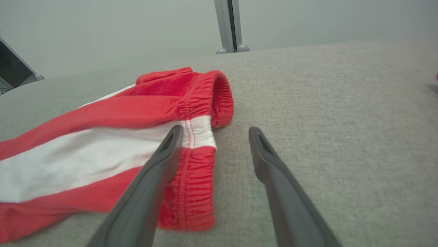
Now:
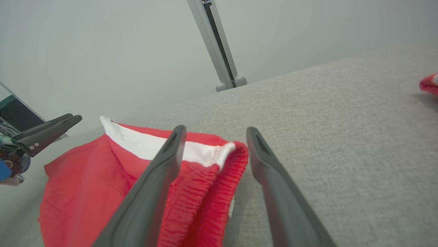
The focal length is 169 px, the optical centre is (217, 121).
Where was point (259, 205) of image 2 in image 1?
hidden
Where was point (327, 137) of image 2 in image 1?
[340, 109]
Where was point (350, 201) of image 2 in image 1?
[358, 168]
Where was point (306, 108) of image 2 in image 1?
[320, 80]
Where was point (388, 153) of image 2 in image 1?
[398, 131]
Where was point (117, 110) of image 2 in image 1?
[104, 60]
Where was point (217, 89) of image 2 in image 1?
[217, 53]
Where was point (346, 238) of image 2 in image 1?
[352, 200]
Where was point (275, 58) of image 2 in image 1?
[284, 32]
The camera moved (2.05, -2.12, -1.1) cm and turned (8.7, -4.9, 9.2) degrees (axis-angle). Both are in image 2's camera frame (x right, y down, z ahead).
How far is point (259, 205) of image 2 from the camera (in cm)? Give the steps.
In image 1: hidden, so can't triangulate
Estimated depth ≈ 12.3 cm
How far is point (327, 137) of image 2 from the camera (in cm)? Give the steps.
In image 1: (340, 109)
Lens distortion: small
Without the rotation = (340, 109) rotated by (-8.7, 4.9, -9.2) degrees = (361, 113)
Shift in x = 361 − 327 = 34 px
Pixels from centre = 361 − 217 = 144 px
Depth = (focal length × move right − pixels from centre × move ahead) ÷ shift = (169 × 2.05 − 144 × (-1.1)) ÷ 34 = (346.45 − (-158.4)) ÷ 34 = 504.85 ÷ 34 = 14.8 cm
